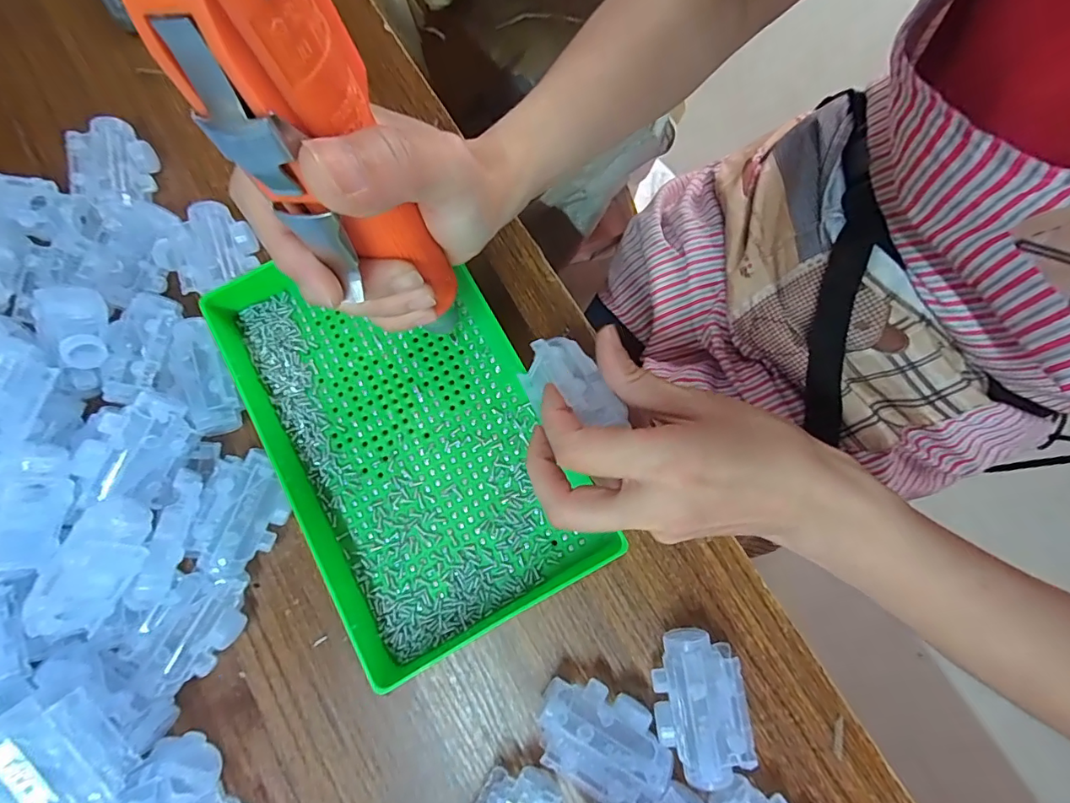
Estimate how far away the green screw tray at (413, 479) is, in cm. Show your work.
Edge pixels: (266, 263), (482, 635)
True size ≈ 25.4 cm
Apparent size = √((482 − 266)² + (635 − 263)²) = 430 px
Focal length ≈ 490 px
Depth = focal length × true size ÷ apparent size = 490 × 25.4 ÷ 430 = 28.9 cm
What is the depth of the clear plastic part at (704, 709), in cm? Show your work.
Edge pixels: (686, 627), (715, 791)
True size ≈ 8.7 cm
Apparent size = √((715 − 686)² + (791 − 627)²) = 167 px
Depth = focal length × true size ÷ apparent size = 490 × 8.7 ÷ 167 = 25.5 cm
